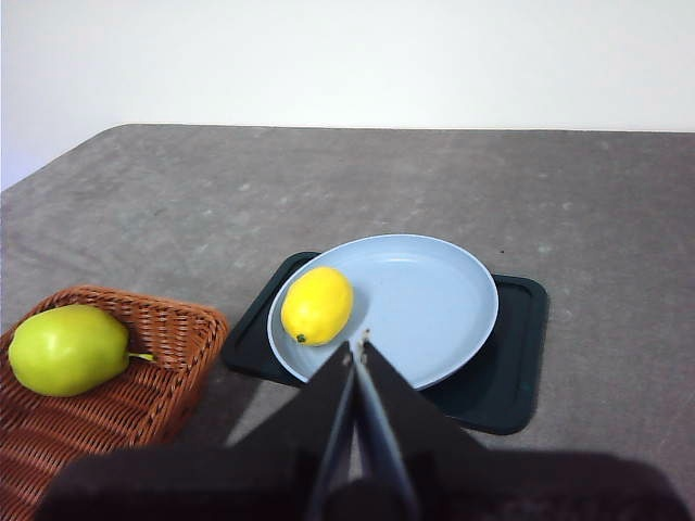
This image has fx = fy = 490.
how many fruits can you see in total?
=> There are two fruits in view.
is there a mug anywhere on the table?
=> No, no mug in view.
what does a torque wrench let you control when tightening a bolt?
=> The tightening torque applied
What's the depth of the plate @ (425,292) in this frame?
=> 450 millimeters
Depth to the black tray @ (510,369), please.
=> 378 millimeters
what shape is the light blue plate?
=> Round
